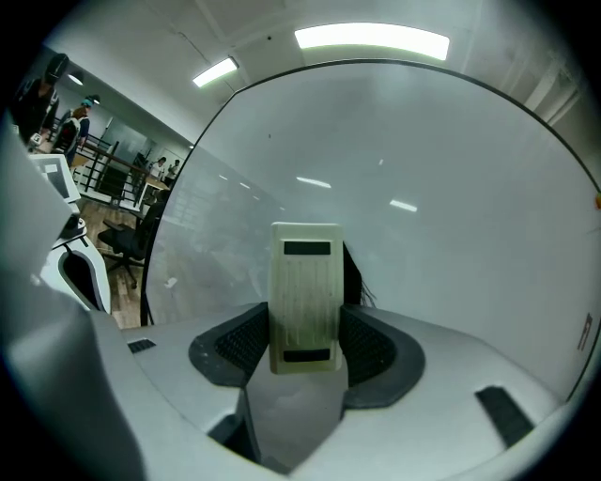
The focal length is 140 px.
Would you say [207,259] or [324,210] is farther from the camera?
[207,259]

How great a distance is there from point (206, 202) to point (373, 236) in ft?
0.933

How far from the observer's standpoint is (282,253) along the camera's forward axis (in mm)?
97

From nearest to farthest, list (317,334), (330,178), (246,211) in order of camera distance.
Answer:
(317,334), (330,178), (246,211)

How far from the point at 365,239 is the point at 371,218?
0.019m

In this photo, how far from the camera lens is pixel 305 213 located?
0.146 metres

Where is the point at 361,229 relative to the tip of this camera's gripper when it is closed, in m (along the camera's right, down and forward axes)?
(0.060, -0.058, 0.014)

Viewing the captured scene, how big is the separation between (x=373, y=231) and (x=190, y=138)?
5071 mm

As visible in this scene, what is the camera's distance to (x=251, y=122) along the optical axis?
0.247 meters

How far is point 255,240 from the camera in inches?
6.54

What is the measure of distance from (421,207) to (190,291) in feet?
1.156

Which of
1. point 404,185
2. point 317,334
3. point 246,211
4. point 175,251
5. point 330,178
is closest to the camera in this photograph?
point 317,334

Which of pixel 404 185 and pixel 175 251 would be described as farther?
pixel 175 251

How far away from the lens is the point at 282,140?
0.619 ft

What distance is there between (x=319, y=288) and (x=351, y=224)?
0.065 m

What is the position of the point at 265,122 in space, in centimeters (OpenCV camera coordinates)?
(-6.8, -21.4, 22.3)

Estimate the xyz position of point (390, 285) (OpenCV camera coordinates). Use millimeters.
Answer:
(72, 40, 101)

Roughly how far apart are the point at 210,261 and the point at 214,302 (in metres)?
0.062

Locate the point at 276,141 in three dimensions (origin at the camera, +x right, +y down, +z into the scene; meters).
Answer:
(-0.038, -0.145, 0.193)

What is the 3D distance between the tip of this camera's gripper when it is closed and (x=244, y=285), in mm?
82

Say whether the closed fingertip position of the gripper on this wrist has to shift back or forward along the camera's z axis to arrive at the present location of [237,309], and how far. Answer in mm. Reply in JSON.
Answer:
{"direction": "back", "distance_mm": 29}

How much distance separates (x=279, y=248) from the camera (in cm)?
9.7

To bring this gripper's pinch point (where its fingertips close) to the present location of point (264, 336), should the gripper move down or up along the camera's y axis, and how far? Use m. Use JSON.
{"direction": "down", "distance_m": 0.019}

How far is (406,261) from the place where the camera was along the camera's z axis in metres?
0.099

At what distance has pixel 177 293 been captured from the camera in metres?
0.234

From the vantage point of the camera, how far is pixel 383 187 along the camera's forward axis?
0.119m

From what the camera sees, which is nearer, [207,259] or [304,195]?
[304,195]
